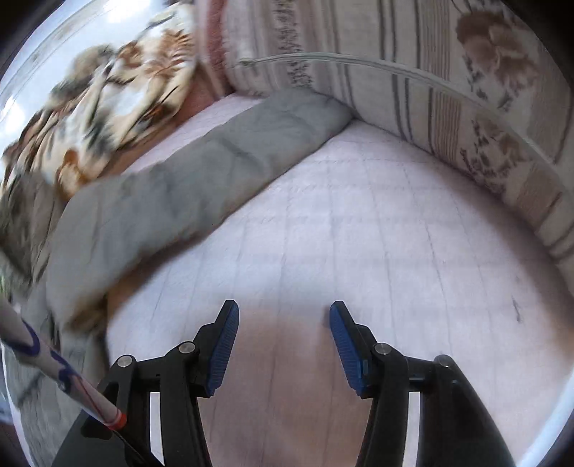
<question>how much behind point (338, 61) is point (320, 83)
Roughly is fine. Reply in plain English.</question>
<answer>The difference in camera distance, point (320, 83) minus point (338, 61), is 49 mm.</answer>
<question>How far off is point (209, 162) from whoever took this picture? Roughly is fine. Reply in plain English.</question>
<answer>In camera coordinates, point (209, 162) has a depth of 204 mm.</answer>
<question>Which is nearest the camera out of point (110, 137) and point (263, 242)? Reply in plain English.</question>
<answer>Comparing point (110, 137) and point (263, 242), the smaller distance from the camera belongs to point (263, 242).</answer>
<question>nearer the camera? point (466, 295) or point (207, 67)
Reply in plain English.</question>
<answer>Point (466, 295) and point (207, 67) differ in depth, and the closer of them is point (466, 295).</answer>
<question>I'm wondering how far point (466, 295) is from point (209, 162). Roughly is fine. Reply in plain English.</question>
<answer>Point (209, 162) and point (466, 295) sit about 248 mm from each other.</answer>
